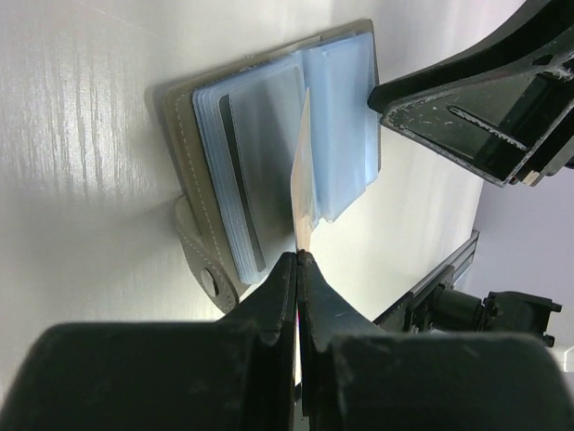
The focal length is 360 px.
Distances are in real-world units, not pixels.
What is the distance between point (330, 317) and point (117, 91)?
3.84 inches

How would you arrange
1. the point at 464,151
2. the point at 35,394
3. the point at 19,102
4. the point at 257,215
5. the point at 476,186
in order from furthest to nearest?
1. the point at 476,186
2. the point at 464,151
3. the point at 257,215
4. the point at 19,102
5. the point at 35,394

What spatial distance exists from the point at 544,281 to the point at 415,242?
0.471m

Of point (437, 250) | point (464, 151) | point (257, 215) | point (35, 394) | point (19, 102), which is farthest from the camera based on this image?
point (437, 250)

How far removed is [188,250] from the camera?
0.430ft

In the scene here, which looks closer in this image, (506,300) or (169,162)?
(169,162)

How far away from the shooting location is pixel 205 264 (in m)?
0.115

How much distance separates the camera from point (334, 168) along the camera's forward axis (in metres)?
0.204

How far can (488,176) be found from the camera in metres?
0.204

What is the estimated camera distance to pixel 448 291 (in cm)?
51.4

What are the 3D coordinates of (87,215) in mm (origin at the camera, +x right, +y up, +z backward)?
(-66, 0, -120)

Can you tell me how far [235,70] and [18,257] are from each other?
0.103 m

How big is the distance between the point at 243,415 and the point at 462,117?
0.203 m

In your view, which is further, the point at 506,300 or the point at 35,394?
the point at 506,300

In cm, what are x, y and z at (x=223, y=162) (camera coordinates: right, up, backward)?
(-2.5, 2.1, -14.6)

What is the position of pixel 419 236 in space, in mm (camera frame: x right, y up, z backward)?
(157, -25, -427)

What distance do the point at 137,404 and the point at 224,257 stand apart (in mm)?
135

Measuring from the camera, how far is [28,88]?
99 mm

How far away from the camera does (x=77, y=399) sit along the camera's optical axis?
1.20 inches

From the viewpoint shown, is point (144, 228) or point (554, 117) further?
point (554, 117)

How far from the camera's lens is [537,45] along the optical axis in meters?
0.191

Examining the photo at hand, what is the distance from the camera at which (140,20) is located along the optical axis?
0.388ft

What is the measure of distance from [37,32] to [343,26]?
0.159m
